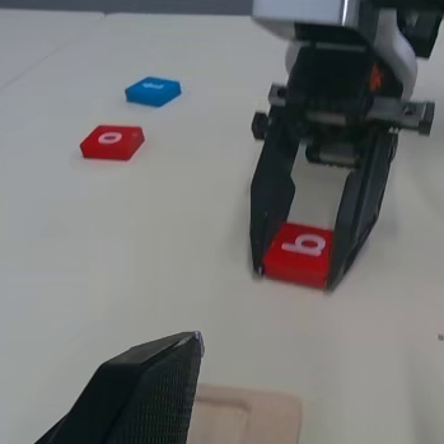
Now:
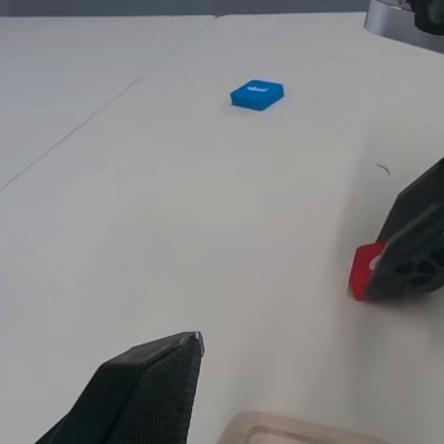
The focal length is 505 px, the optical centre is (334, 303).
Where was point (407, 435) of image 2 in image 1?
[314, 390]
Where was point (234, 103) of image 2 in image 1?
[130, 100]
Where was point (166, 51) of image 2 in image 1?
[52, 47]
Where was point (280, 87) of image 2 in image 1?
[177, 84]
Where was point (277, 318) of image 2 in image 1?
[184, 296]
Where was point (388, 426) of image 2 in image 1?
[296, 384]
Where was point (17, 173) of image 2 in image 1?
out of view
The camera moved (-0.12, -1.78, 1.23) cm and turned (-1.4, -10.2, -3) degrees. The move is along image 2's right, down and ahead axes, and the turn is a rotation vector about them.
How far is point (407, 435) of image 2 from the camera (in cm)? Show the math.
Match in image 1: (314, 390)
Lens distortion: small
Corrected for the turn = (314, 390) rotated by (1.4, 10.2, 3) degrees = (400, 379)
Parallax in y = 379 - 435 = -56 px
Pixels from centre = 379 - 303 = 76 px
Depth = (focal length * move down - pixels from centre * move ahead) / parallax = (505 * (-1.78) - 76 * 1.23) / (-56) = (-898.9 - 93.48) / (-56) = -992.38 / (-56) = 17.7 cm
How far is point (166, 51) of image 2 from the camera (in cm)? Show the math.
Match in image 1: (52, 47)
Lens distortion: too large to triangulate
Depth ≈ 50.6 cm
